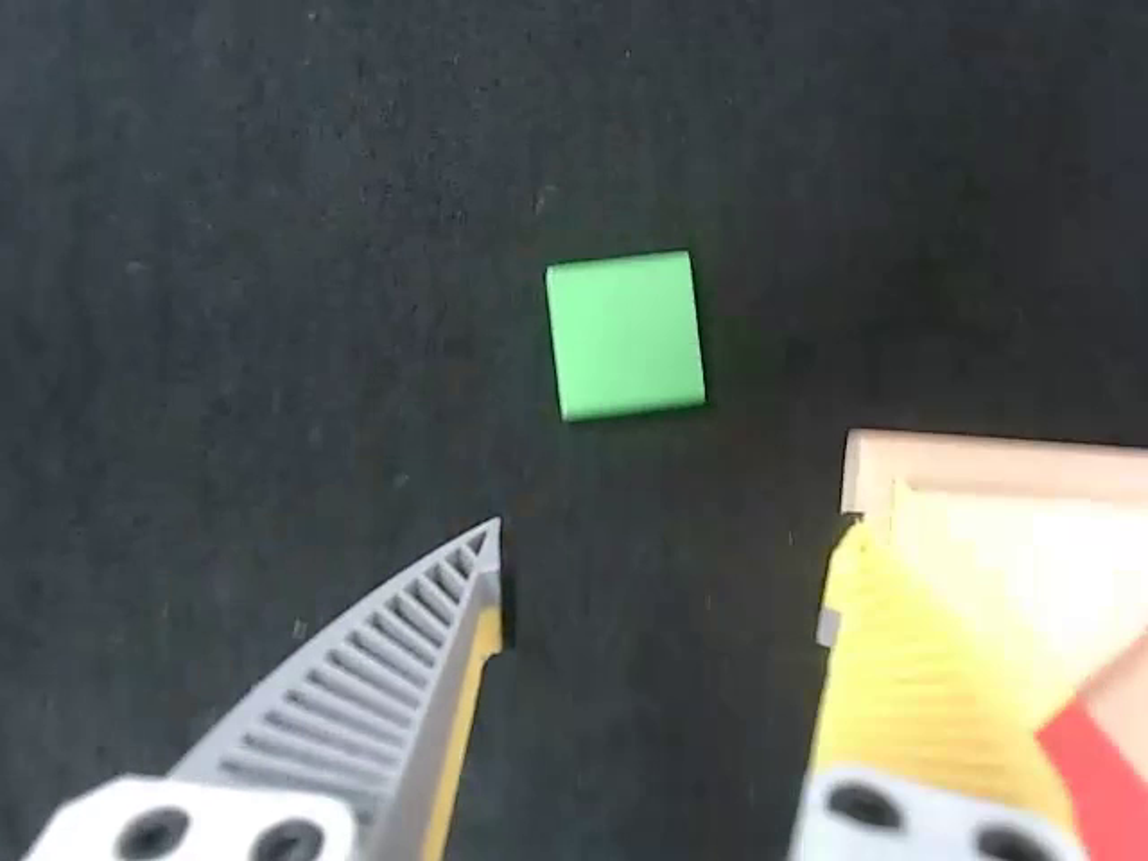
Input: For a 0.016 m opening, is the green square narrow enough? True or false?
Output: false
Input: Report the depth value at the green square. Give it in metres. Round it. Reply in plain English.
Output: The camera is 0.19 m from the green square.
